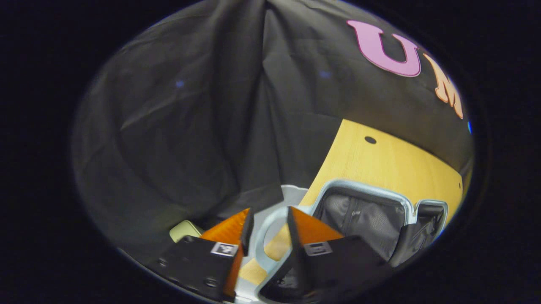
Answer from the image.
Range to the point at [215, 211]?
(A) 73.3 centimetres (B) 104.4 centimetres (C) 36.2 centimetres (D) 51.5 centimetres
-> (A) 73.3 centimetres
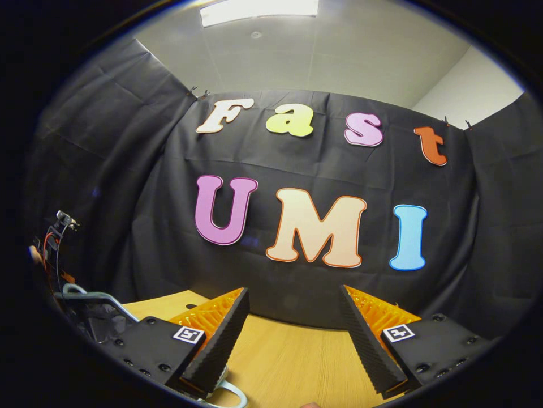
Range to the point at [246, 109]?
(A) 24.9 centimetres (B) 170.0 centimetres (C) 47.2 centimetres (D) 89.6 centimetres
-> (D) 89.6 centimetres
